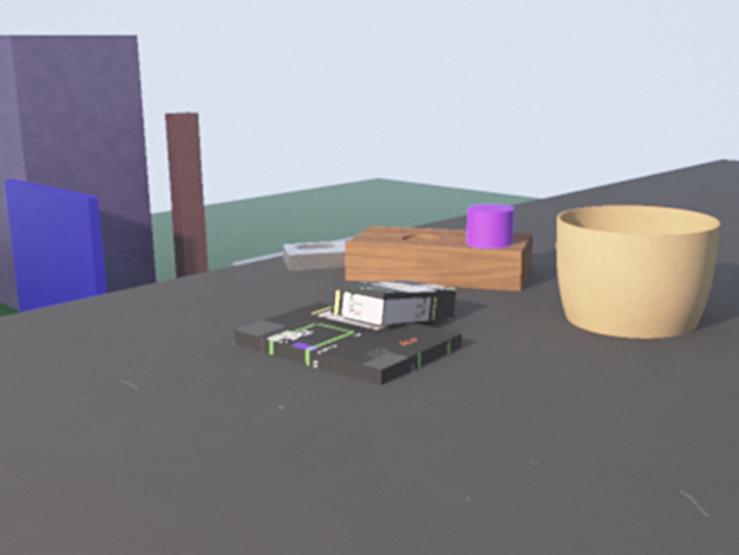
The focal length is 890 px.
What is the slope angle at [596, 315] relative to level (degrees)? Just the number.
76

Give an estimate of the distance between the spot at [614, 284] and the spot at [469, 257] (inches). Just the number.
6.5

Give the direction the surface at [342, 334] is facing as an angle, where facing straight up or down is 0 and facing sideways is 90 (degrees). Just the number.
0

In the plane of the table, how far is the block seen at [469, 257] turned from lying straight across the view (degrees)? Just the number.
17

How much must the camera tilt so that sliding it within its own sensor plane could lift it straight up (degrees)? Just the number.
14

